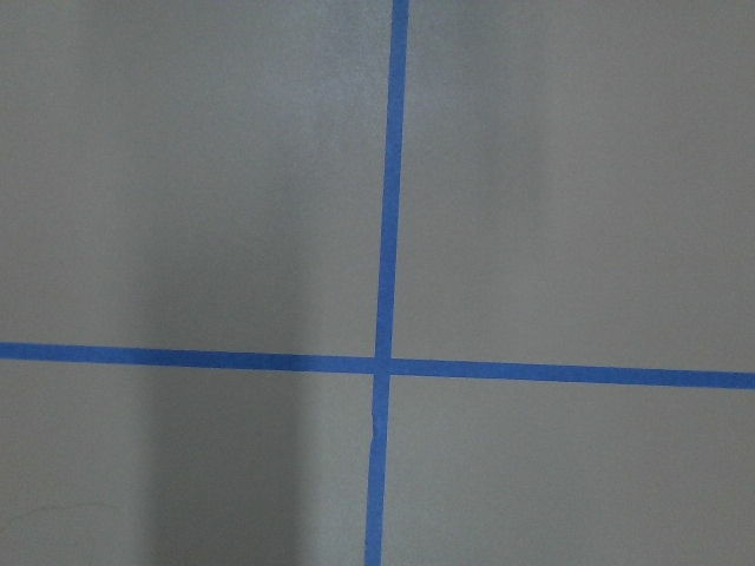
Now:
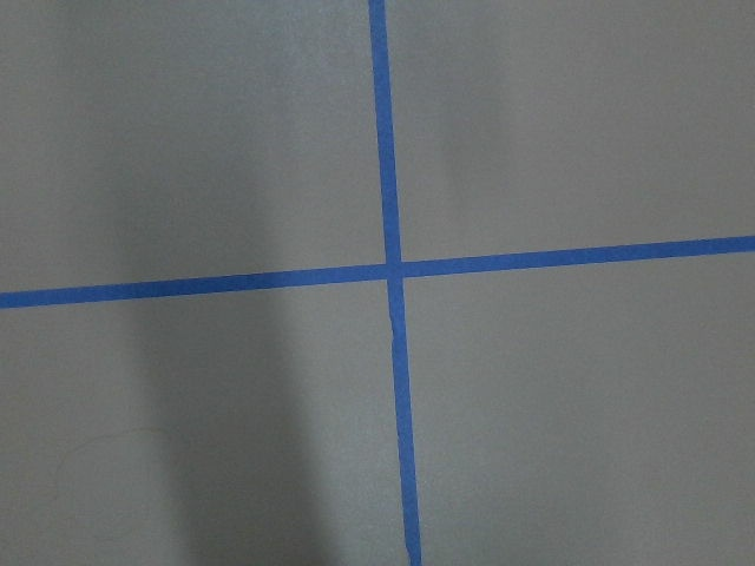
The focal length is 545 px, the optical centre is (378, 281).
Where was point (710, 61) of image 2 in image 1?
[728, 190]
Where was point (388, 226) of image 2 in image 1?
[382, 319]
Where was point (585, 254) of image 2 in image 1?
[585, 372]
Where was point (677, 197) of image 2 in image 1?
[686, 324]
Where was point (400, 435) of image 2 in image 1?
[368, 545]
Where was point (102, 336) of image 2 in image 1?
[69, 398]
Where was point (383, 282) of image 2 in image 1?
[370, 376]
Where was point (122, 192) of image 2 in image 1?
[114, 253]
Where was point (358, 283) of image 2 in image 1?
[343, 375]
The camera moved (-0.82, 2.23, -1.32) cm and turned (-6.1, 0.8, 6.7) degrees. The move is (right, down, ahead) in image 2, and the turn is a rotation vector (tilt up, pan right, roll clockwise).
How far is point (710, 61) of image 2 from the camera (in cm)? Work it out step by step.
In image 1: (728, 190)
Lens distortion: small
With the camera's turn undone = (728, 190) rotated by (6.1, -0.8, -6.7) degrees = (710, 89)
Disparity in y = 89 - 61 = 28 px
Pixels from centre = 89 - 281 = -192 px
Depth = (focal length * move down - pixels from centre * move ahead) / disparity = (545 * 2.23 - (-192) * (-1.32)) / 28 = (1215.35 - 253.44) / 28 = 961.91 / 28 = 34.4 cm
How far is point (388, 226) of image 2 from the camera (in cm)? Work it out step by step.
In image 1: (382, 319)
Lens distortion: small
With the camera's turn undone = (382, 319) rotated by (6.1, -0.8, -6.7) degrees = (375, 261)
Disparity in y = 261 - 226 = 35 px
Pixels from centre = 261 - 281 = -20 px
Depth = (focal length * move down - pixels from centre * move ahead) / disparity = (545 * 2.23 - (-20) * (-1.32)) / 35 = (1215.35 - 26.4) / 35 = 1188.95 / 35 = 34.0 cm
